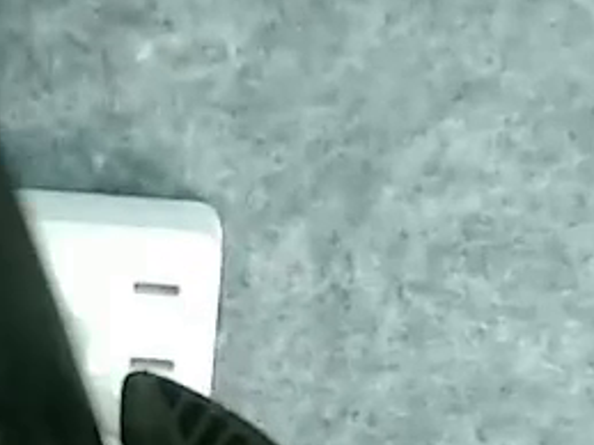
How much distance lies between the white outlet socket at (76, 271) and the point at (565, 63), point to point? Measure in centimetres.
Roughly 7.9 centimeters.

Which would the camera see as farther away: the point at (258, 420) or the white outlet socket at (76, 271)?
The point at (258, 420) is the farther one.

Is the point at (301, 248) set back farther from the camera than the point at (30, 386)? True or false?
true

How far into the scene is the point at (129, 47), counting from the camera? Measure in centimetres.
Roughly 15.4 centimeters from the viewpoint.

